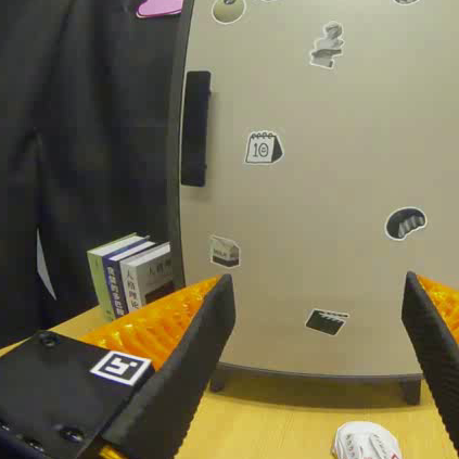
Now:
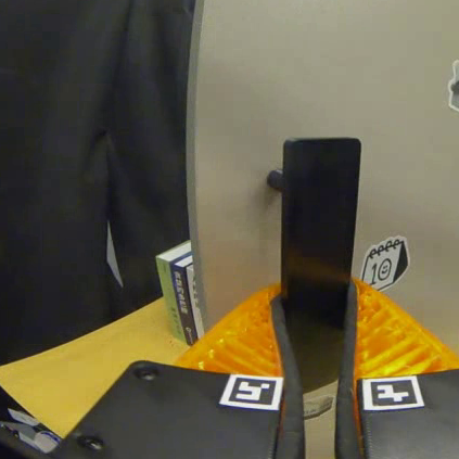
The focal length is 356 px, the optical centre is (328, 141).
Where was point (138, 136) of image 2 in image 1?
[76, 130]
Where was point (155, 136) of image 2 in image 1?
[92, 129]
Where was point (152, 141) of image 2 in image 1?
[89, 134]
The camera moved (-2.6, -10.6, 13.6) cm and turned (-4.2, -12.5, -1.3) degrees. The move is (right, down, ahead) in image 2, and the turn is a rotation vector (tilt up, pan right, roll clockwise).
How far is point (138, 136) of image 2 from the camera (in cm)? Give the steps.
Same point in image 1: (76, 130)
Lens distortion: too large to triangulate
Depth ~ 87.0 cm
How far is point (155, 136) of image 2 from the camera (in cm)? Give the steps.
Same point in image 1: (92, 129)
Lens distortion: too large to triangulate
Depth ~ 86.3 cm
